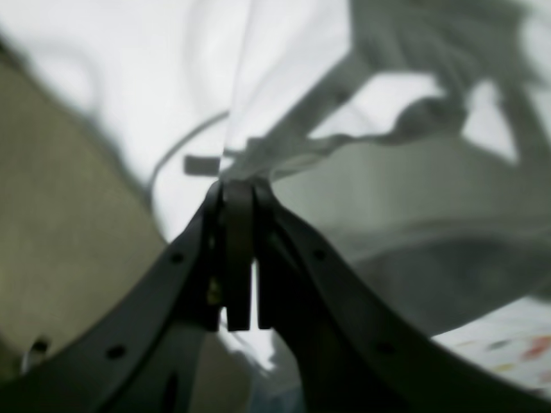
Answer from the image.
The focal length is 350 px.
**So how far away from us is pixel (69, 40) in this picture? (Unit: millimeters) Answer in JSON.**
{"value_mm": 166}

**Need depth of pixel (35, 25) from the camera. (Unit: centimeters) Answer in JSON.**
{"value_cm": 16.3}

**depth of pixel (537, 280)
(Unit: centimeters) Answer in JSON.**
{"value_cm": 20.9}

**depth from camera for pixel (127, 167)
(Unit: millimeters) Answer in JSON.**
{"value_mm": 200}

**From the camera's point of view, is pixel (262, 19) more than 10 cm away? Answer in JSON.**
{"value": true}

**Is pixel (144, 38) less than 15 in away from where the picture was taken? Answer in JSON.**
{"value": true}

